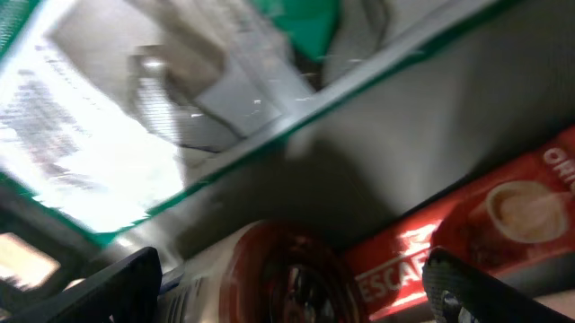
[request] After a top-bottom mirror of this image, would the red coffee pack at (x=503, y=223) sit in the left or right half?
[reply] right
[request] Sweeping the red coffee pack at (x=503, y=223) closer to the white pack at (x=107, y=135): fingers go on which side of the red coffee pack at (x=503, y=223), left or right, in the camera view?
[reply] right
[request] Relative to the gripper, which way, left or right in the camera view, is the white pack at (x=107, y=135)'s sideways misalignment?
[reply] left
[request] Sweeping your gaze up the frame from its lower edge, which would you notice first, the red coffee pack at (x=503, y=223) or the white pack at (x=107, y=135)?
[reply] the red coffee pack
